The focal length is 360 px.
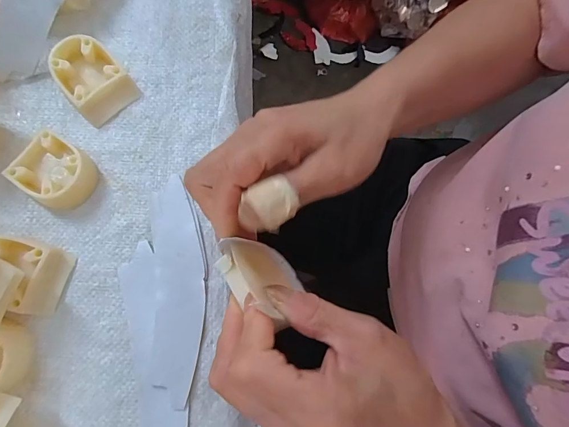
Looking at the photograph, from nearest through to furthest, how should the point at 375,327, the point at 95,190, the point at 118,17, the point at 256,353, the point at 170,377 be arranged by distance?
1. the point at 256,353
2. the point at 375,327
3. the point at 170,377
4. the point at 95,190
5. the point at 118,17

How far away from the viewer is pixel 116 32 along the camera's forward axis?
282 millimetres

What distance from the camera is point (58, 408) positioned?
0.225 m

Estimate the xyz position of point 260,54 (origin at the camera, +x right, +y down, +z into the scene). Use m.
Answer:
(-0.073, -0.471, 1.073)

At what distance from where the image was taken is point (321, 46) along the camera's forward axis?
112.4 centimetres

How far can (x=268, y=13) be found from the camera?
1.118 metres

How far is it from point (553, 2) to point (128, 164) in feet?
0.975

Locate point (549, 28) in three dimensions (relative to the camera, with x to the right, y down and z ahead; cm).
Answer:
(16.7, -11.7, 25.0)

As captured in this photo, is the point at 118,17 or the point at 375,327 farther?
the point at 118,17

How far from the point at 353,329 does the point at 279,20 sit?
1117 mm

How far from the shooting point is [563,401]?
0.585ft

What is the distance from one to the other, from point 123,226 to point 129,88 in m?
0.106

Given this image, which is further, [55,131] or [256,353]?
[55,131]

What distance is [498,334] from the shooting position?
0.210m

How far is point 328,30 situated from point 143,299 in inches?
42.90

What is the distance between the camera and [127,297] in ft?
0.799

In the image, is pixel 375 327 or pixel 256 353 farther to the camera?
pixel 375 327

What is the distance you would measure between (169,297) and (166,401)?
6.7 cm

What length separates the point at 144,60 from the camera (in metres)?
0.281

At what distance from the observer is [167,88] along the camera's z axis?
0.280m

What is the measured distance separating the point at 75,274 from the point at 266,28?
1.080 m

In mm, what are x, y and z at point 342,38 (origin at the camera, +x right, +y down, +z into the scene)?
(171, -532, 1129)

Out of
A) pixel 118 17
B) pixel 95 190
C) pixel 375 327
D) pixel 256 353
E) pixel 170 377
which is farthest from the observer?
pixel 118 17
